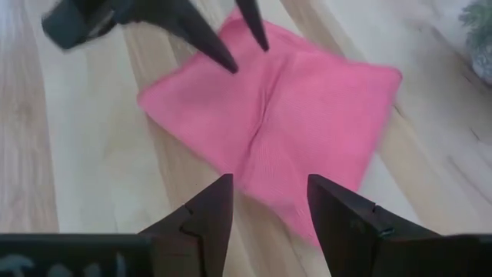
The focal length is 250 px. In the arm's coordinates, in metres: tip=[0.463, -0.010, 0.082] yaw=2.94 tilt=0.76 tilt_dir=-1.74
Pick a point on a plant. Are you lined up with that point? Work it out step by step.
Plant: pixel (475, 18)
Spot straight below the gripper: (264, 209)
Offset right in the picture ≈ 0.163 m
Offset up in the picture ≈ 0.135 m
Picture right, in the arm's axes = (cos(yaw), sin(yaw)) = (cos(2.94), sin(2.94)) = (-0.980, 0.200)
Picture up, in the arm's axes = (-sin(yaw), cos(yaw)) = (-0.200, -0.980)
Move = offset right * picture right + offset up * picture up = 0.163 * (-0.980, 0.200) + 0.135 * (-0.200, -0.980) = (-0.187, -0.100) m
Target = tip + move = (0.463, -0.010) + (-0.187, -0.100) = (0.276, -0.110) m
Distance to move = sqrt((-0.187)^2 + (-0.100)^2) = 0.212 m
Lined up (within 0.02 m)? 0.212 >= 0.02, so no
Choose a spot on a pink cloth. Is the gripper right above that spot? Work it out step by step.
Pink cloth: pixel (280, 121)
Spot straight below the gripper: (264, 209)
Offset right in the picture ≈ 0.014 m
Offset up in the picture ≈ 0.067 m
Picture right, in the arm's axes = (cos(yaw), sin(yaw)) = (cos(2.94), sin(2.94)) = (-0.980, 0.200)
Picture up, in the arm's axes = (-sin(yaw), cos(yaw)) = (-0.200, -0.980)
Move = offset right * picture right + offset up * picture up = 0.014 * (-0.980, 0.200) + 0.067 * (-0.200, -0.980) = (-0.027, -0.063) m
Target = tip + move = (0.463, -0.010) + (-0.027, -0.063) = (0.436, -0.073) m
Distance to move = sqrt((-0.027)^2 + (-0.063)^2) = 0.069 m
Lined up (within 0.02 m)? 0.069 >= 0.02, so no
